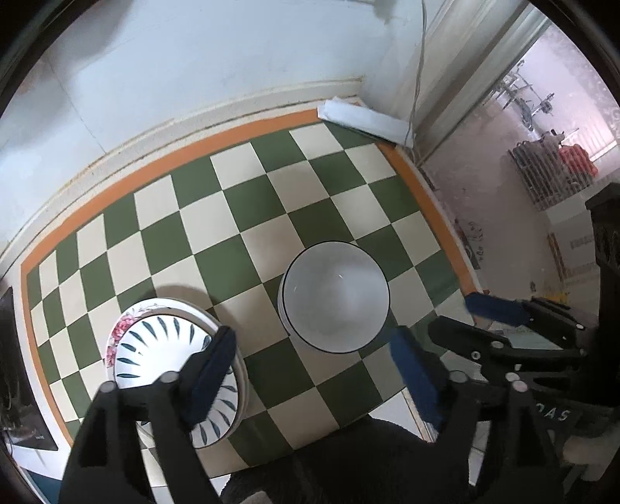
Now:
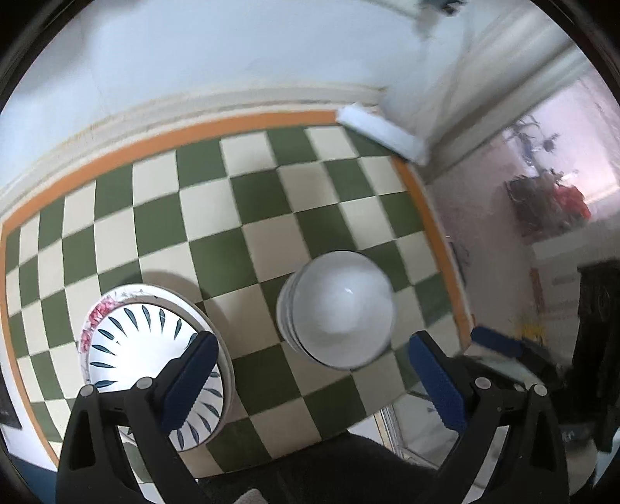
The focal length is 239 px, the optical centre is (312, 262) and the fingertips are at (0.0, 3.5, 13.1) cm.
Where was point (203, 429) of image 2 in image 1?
[223, 424]
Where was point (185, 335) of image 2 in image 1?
[199, 339]
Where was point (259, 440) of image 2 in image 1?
[278, 433]
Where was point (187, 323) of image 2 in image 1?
[199, 327]
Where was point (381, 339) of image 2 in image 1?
[380, 323]
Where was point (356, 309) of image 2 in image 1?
[349, 296]
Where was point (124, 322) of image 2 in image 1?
[144, 334]
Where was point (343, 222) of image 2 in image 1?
[338, 214]
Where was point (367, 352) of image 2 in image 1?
[367, 337]
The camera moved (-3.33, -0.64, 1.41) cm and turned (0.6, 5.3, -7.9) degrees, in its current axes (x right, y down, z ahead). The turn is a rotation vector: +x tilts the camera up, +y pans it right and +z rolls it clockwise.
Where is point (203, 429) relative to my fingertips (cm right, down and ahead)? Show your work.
In image 1: (223, 424)
Lens distortion: large, but it mostly cancels out here
Without the rotation = (223, 424) rotated by (-0.6, -5.3, 7.9) degrees = (173, 419)
Parallax in x = 173 − 203 = -30 px
Pixels from centre = 173 − 312 = -139 px
Depth = (focal length × move right − pixels from centre × move ahead) ÷ parallax = (239 × (-3.33) − (-139) × 1.41) ÷ (-30) = (-795.87 − (-195.99)) ÷ (-30) = -599.88 ÷ (-30) = 20.0 cm
Right of the camera ≈ -12.4 cm
Down from the camera ≈ 18.9 cm
From the fingertips = (right, down, depth) − fingertips = (-12.4, 18.9, 20.0) − (0.0, 3.5, 13.1) = (-12.4, 15.4, 6.9) cm
Between the fingers? no
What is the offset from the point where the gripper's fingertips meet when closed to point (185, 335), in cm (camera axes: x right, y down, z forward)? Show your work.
In image 1: (199, 339)
Lens distortion: large, but it mostly cancels out here
Without the rotation = (199, 339) rotated by (-0.6, -5.3, 7.9) degrees = (160, 327)
Parallax in x = 160 − 185 = -25 px
Pixels from centre = 160 − 312 = -152 px
Depth = (focal length × move right − pixels from centre × move ahead) ÷ parallax = (239 × (-3.33) − (-152) × 1.41) ÷ (-25) = (-795.87 − (-214.32)) ÷ (-25) = -581.55 ÷ (-25) = 23.3 cm
Right of the camera ≈ -14.4 cm
Down from the camera ≈ 8.3 cm
From the fingertips = (right, down, depth) − fingertips = (-14.4, 8.3, 23.3) − (0.0, 3.5, 13.1) = (-14.4, 4.8, 10.2) cm
Between the fingers? no
